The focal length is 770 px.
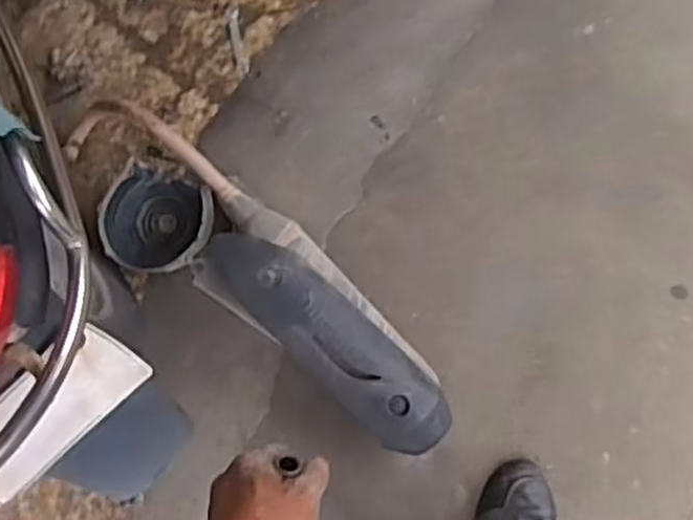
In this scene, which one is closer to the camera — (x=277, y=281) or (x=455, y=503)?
(x=277, y=281)

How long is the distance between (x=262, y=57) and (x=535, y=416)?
71.8cm

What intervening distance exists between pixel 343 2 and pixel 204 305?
527 mm

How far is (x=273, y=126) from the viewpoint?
122.2 centimetres

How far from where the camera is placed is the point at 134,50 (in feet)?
4.161

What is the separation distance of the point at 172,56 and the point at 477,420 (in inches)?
30.24

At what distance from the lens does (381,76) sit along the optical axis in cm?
120.8

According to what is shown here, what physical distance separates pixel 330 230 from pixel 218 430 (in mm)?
355

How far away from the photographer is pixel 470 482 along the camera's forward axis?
1.201 meters

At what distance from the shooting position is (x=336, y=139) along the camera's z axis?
120.1 cm

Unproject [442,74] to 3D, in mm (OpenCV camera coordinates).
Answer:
(151, -290, 1210)

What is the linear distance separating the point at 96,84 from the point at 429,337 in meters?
0.680

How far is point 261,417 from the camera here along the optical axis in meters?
1.184

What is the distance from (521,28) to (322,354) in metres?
0.608

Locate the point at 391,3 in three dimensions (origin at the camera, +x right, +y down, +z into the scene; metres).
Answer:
(0.071, -0.406, 1.221)

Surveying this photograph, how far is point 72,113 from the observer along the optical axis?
1.242 metres

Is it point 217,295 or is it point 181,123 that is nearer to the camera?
point 217,295

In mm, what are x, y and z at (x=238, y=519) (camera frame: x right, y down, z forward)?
(-72, 172, 507)

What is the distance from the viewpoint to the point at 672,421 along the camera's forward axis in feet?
4.039

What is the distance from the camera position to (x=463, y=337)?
119.5cm
